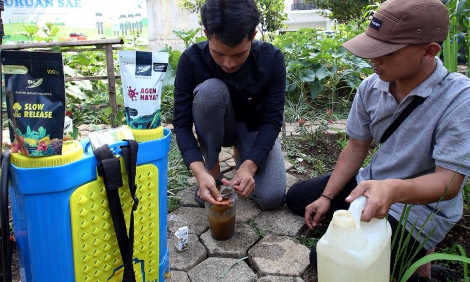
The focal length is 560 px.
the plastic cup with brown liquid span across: 0.10 metres.
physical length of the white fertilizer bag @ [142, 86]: 0.24 metres.
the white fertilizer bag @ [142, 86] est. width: 0.12 metres.
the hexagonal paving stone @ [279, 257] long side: 0.22 metres.
